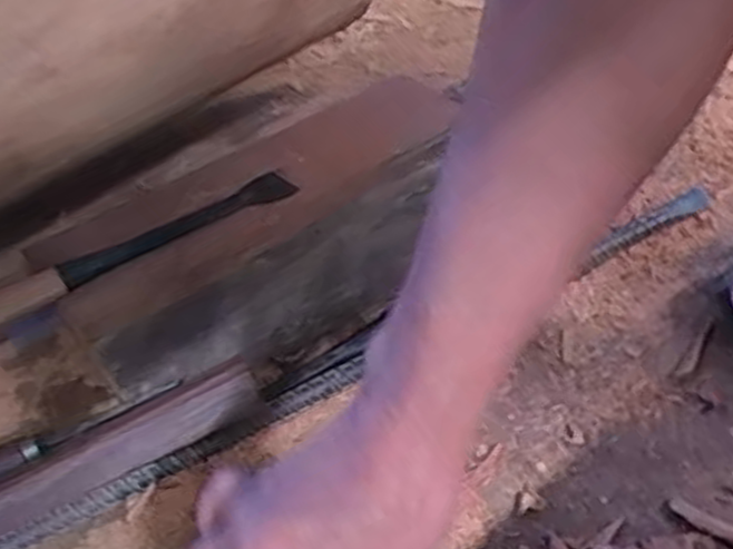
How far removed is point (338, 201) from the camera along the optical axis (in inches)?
33.53

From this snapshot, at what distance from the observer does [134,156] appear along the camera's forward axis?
99.7cm

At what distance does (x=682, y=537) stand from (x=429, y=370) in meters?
0.393

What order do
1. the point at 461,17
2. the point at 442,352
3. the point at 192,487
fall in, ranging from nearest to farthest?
the point at 442,352, the point at 192,487, the point at 461,17

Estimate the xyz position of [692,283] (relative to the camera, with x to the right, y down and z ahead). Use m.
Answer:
(0.298, 0.008, 0.795)

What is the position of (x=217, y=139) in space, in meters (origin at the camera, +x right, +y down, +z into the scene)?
(-0.180, -0.163, 1.058)

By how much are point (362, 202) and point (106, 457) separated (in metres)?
0.334

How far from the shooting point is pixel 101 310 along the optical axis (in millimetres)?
740

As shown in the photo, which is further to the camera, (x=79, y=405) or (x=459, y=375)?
(x=79, y=405)

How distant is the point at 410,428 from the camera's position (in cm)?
32.2

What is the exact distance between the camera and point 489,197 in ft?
0.996

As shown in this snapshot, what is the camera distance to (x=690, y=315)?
770 mm

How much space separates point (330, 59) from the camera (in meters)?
1.187

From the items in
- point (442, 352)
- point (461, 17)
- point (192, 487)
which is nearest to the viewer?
point (442, 352)

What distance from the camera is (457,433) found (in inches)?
12.71

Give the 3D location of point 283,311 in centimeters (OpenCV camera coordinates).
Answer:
(-7.3, 3.2, 76.9)

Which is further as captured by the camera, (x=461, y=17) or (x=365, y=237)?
(x=461, y=17)

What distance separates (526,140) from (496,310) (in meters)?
0.061

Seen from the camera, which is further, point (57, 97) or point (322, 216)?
point (322, 216)

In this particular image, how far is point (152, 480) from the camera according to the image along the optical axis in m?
0.687

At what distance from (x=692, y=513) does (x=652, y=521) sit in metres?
0.030

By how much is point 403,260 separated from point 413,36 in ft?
1.756

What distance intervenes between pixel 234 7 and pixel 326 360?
0.336 meters
